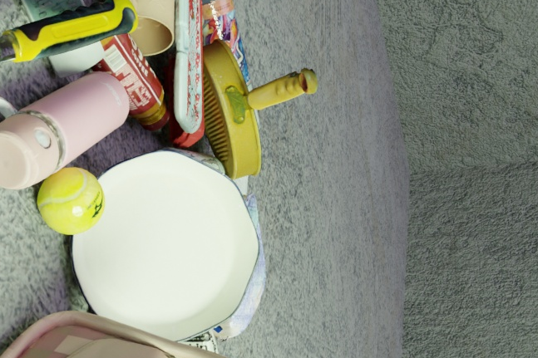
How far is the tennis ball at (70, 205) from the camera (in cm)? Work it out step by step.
Opposite edges: (36, 201), (104, 201)
Real span ≈ 6.6 cm
Span in the image = 104 - 36 = 68 px
Focal length ≈ 760 px
Distance from the camera = focal length × real span / span in the image = 760 × 6.6 / 68 = 73.8 cm
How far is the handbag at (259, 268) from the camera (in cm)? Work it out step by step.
Opposite edges: (255, 196), (217, 339)
Real span ≈ 21.1 cm
Span in the image = √((255 - 217)² + (339 - 196)²) = 148 px
Distance from the camera = focal length × real span / span in the image = 760 × 21.1 / 148 = 108.4 cm
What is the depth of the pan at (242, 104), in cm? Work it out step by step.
Opposite edges: (229, 48), (230, 178)
Real span ≈ 16.9 cm
Span in the image = √((230 - 229)² + (178 - 48)²) = 130 px
Distance from the camera = focal length × real span / span in the image = 760 × 16.9 / 130 = 98.8 cm
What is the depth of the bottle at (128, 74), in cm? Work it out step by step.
Opposite edges: (101, 41), (165, 125)
Real span ≈ 12.1 cm
Span in the image = √((165 - 101)² + (125 - 41)²) = 106 px
Distance from the camera = focal length × real span / span in the image = 760 × 12.1 / 106 = 86.8 cm
